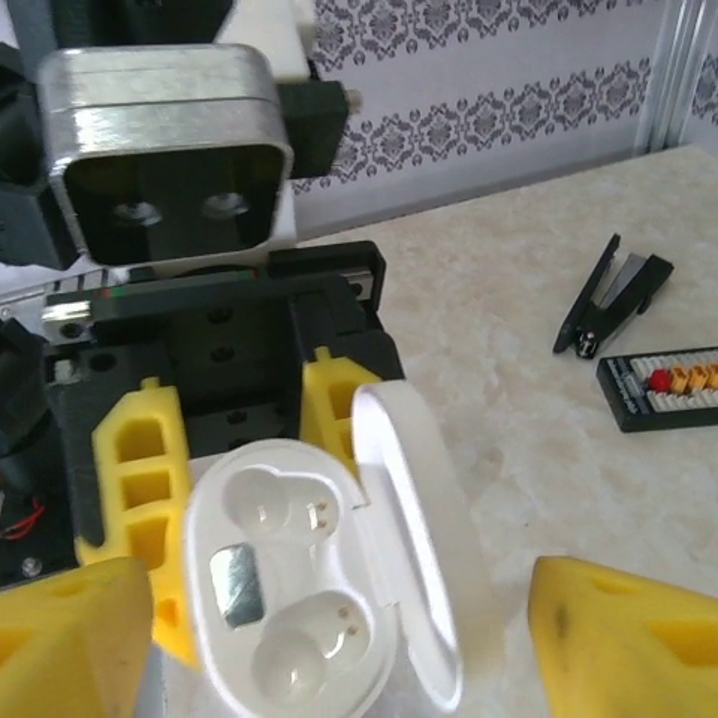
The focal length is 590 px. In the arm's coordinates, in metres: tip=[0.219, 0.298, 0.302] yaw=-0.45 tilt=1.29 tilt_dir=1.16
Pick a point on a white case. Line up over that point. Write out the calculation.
White case: at (314, 564)
Spot straight below the gripper: (360, 660)
Offset right in the picture ≈ -0.008 m
Offset up in the picture ≈ 0.017 m
Picture right, in the arm's axes = (cos(yaw), sin(yaw)) = (cos(-0.45), sin(-0.45)) = (0.900, -0.435)
Picture up, in the arm's axes = (-sin(yaw), cos(yaw)) = (0.435, 0.900)
Move = offset right * picture right + offset up * picture up = -0.008 * (0.900, -0.435) + 0.017 * (0.435, 0.900) = (0.000, 0.019) m
Goal = tip + move = (0.219, 0.298) + (0.000, 0.019) = (0.219, 0.317) m
Distance to move = sqrt(0.000^2 + 0.019^2) = 0.019 m
Lined up already (within 0.02 m)? 0.019 < 0.02, so yes
